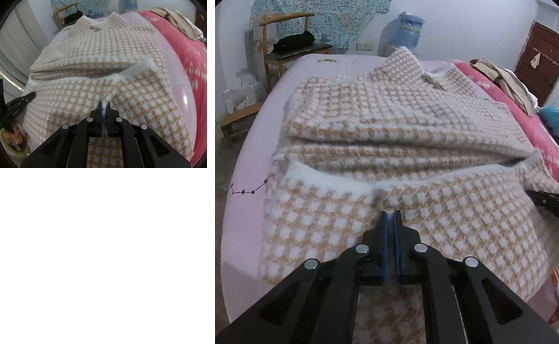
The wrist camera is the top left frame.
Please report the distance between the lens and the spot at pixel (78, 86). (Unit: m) 0.134 m.
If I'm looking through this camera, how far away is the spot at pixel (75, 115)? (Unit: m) 0.114 m.
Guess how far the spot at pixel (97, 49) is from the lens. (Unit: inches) 6.2 in.
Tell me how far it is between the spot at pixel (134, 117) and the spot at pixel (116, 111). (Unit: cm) 2.9 cm.
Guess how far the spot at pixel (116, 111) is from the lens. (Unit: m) 0.098 m.
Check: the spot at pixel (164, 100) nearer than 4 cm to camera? No.
